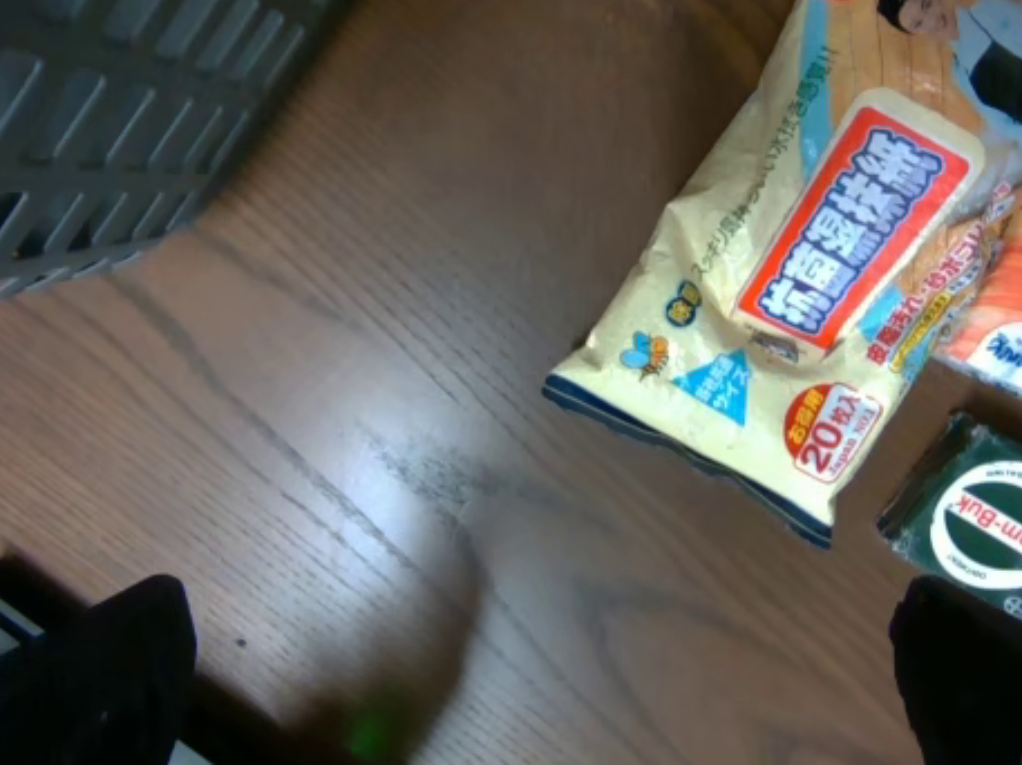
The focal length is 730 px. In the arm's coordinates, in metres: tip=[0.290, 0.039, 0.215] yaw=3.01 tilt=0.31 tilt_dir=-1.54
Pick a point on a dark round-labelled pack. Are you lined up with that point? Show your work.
Dark round-labelled pack: pixel (994, 520)
Spot straight below the gripper: (560, 376)
Offset right in the picture: about 0.174 m
Offset up in the picture: about -0.056 m
Picture right, in the arm's axes = (cos(yaw), sin(yaw)) = (cos(3.01), sin(3.01)) = (-0.991, 0.131)
Picture up, in the arm's axes = (-sin(yaw), cos(yaw)) = (-0.131, -0.991)
Move = offset right * picture right + offset up * picture up = 0.174 * (-0.991, 0.131) + (-0.056) * (-0.131, -0.991) = (-0.165, 0.078) m
New position = tip + move = (0.290, 0.039) + (-0.165, 0.078) = (0.125, 0.117) m
Distance to move = sqrt((-0.165)^2 + 0.078^2) = 0.183 m
Lined up (within 0.02 m)? 0.183 >= 0.02, so no
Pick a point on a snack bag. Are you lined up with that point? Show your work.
Snack bag: pixel (929, 95)
Spot straight below the gripper: (560, 376)
Offset right in the picture: about 0.122 m
Offset up in the picture: about 0.101 m
Picture right, in the arm's axes = (cos(yaw), sin(yaw)) = (cos(3.01), sin(3.01)) = (-0.991, 0.131)
Picture up, in the arm's axes = (-sin(yaw), cos(yaw)) = (-0.131, -0.991)
Move = offset right * picture right + offset up * picture up = 0.122 * (-0.991, 0.131) + 0.101 * (-0.131, -0.991) = (-0.134, -0.084) m
New position = tip + move = (0.290, 0.039) + (-0.134, -0.084) = (0.156, -0.045) m
Distance to move = sqrt((-0.134)^2 + (-0.084)^2) = 0.158 m
Lined up (within 0.02 m)? 0.158 >= 0.02, so no
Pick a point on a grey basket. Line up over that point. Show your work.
Grey basket: pixel (50, 92)
Spot straight below the gripper: (560, 376)
Offset right in the picture: about -0.117 m
Offset up in the picture: about 0.084 m
Picture right, in the arm's axes = (cos(yaw), sin(yaw)) = (cos(3.01), sin(3.01)) = (-0.991, 0.131)
Picture up, in the arm's axes = (-sin(yaw), cos(yaw)) = (-0.131, -0.991)
Move = offset right * picture right + offset up * picture up = -0.117 * (-0.991, 0.131) + 0.084 * (-0.131, -0.991) = (0.105, -0.099) m
New position = tip + move = (0.290, 0.039) + (0.105, -0.099) = (0.395, -0.060) m
Distance to move = sqrt(0.105^2 + (-0.099)^2) = 0.144 m
Lined up to begin with (within 0.02 m)? 0.144 >= 0.02, so no
